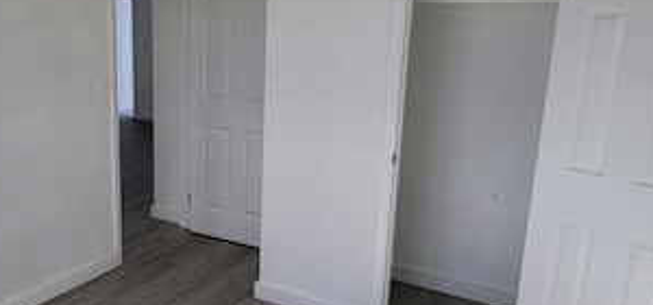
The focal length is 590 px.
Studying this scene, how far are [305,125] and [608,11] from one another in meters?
1.31

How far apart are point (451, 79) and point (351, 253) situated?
3.56 feet

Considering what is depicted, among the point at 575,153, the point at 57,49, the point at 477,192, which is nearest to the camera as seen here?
the point at 575,153

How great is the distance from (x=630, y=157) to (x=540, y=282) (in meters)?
0.60

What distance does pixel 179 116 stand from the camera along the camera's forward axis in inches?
159

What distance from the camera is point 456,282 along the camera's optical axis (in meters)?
3.51

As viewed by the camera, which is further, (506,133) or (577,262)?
(506,133)

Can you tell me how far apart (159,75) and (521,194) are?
2409 millimetres

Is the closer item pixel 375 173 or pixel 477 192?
pixel 375 173

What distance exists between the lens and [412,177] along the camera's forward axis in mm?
3521

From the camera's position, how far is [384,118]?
279cm

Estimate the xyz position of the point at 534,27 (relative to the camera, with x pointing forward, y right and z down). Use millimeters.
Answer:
(3118, 966, -606)

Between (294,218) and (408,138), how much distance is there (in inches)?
32.8

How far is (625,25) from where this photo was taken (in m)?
2.22

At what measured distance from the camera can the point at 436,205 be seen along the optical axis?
3.49 metres

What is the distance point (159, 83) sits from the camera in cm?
409

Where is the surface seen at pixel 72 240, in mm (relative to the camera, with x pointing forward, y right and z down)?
(3077, -1407, 490)

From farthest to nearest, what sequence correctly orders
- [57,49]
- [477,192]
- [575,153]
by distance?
1. [477,192]
2. [57,49]
3. [575,153]

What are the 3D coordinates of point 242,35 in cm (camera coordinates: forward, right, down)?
(368, -54, -73)

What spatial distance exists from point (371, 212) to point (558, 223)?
0.80 m

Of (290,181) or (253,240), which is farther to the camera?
(253,240)

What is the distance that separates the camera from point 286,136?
9.89 feet

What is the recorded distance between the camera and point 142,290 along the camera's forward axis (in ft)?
10.4
